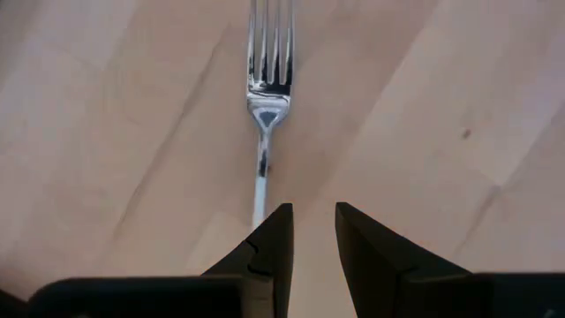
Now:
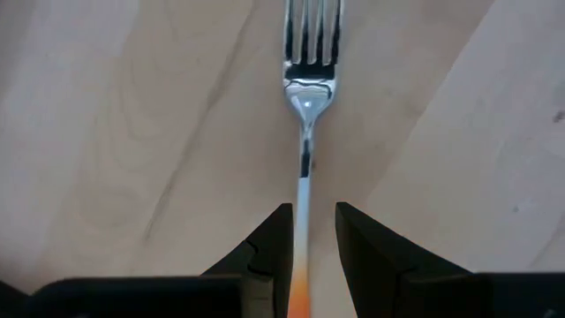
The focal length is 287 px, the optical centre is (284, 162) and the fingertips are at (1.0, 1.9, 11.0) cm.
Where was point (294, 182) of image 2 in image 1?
[252, 183]
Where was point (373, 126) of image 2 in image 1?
[321, 138]
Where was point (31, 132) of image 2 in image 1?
[19, 133]
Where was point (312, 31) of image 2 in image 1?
[270, 57]
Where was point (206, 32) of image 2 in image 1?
[181, 56]
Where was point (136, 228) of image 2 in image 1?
[107, 225]
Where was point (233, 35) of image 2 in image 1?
[204, 60]
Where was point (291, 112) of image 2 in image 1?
[252, 122]
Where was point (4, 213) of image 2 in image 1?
out of view
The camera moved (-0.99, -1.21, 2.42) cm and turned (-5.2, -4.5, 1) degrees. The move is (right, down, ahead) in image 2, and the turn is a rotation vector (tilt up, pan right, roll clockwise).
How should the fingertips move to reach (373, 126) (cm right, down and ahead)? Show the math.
Same point in image 1: (321, 138)
Lens distortion: small
With the camera's turn undone = (321, 138) rotated by (5.2, 4.5, -1) degrees = (344, 110)
Shift in x = 344 - 373 = -29 px
Pixels from centre = 344 - 284 = 60 px
Depth = (focal length × move right - pixels from centre × move ahead) / shift = (287 × (-0.99) - 60 × 2.42) / (-29) = (-284.13 - 145.2) / (-29) = -429.33 / (-29) = 14.8 cm
Right of the camera = (x - centre x) × depth / focal length = (373 - 284) × 14.8 / 287 = 4.6 cm
Down from the camera = (y - centre y) × depth / focal length = (126 - 162) × 14.8 / 287 = -1.9 cm
From the fingertips = (right, down, depth) - fingertips = (4.6, -1.9, 14.8) - (1.0, 1.9, 11.0) = (3.6, -3.8, 3.8) cm
If I closed now, would that point be between the fingertips? no
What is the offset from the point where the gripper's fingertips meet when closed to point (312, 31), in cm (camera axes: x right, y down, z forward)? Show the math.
Same point in image 1: (270, 57)
Lens distortion: small
With the camera's turn undone = (270, 57) rotated by (5.2, 4.5, -1) degrees = (290, 27)
Shift in x = 290 - 312 = -22 px
Pixels from centre = 290 - 284 = 6 px
Depth = (focal length × move right - pixels from centre × move ahead) / shift = (287 × (-0.99) - 6 × 2.42) / (-22) = (-284.13 - 14.52) / (-22) = -298.65 / (-22) = 13.6 cm
Right of the camera = (x - centre x) × depth / focal length = (312 - 284) × 13.6 / 287 = 1.3 cm
Down from the camera = (y - centre y) × depth / focal length = (31 - 162) × 13.6 / 287 = -6.2 cm
From the fingertips = (right, down, depth) - fingertips = (1.3, -6.2, 13.6) - (1.0, 1.9, 11.0) = (0.3, -8.1, 2.6) cm
If I closed now, would that point be between the fingertips? no
